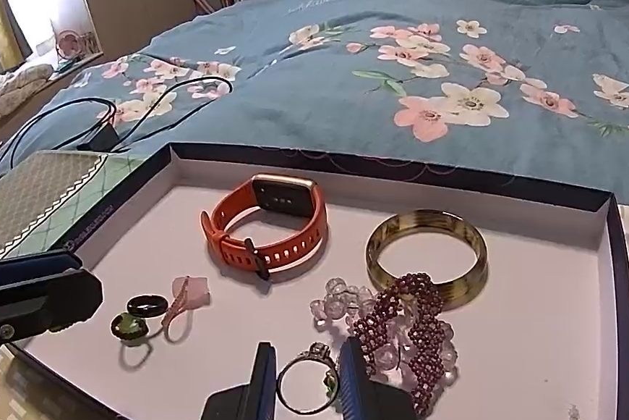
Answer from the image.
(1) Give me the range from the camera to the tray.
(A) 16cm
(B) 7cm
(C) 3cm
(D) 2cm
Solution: A
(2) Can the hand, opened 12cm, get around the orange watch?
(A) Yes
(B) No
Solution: A
